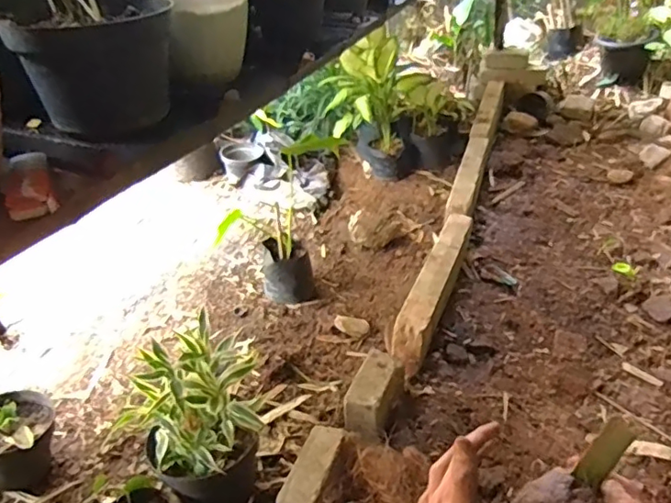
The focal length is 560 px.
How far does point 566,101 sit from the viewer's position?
2520 millimetres

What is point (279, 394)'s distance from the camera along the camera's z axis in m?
1.328

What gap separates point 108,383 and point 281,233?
1.932 ft

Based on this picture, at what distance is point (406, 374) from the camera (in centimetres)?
131.5

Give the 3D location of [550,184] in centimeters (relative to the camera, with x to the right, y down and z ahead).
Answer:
(78.4, -24.6, 204.4)

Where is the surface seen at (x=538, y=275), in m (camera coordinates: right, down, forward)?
(0.587, 0.070, 1.620)

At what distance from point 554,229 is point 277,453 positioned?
1.158 meters

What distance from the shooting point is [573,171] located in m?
2.100

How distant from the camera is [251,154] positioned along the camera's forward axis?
2166 millimetres

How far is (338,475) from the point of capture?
39.52 inches

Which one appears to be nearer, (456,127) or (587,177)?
(587,177)

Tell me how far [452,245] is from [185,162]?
114.0 centimetres

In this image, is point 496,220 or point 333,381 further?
point 496,220

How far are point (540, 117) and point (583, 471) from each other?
226.2cm

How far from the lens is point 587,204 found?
1912 millimetres

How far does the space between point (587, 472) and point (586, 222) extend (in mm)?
1580

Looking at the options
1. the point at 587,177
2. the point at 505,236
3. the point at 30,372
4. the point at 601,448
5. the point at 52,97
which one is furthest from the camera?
the point at 587,177

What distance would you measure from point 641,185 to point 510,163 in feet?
1.496

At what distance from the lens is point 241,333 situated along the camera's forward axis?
1517 mm

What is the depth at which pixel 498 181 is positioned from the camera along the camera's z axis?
2.095 meters

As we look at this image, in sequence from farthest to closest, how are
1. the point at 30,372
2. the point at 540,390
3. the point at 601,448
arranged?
the point at 30,372 → the point at 540,390 → the point at 601,448

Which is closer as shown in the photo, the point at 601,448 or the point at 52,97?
the point at 601,448

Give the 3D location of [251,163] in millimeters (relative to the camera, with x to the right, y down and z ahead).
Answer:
(-321, -337, 2153)
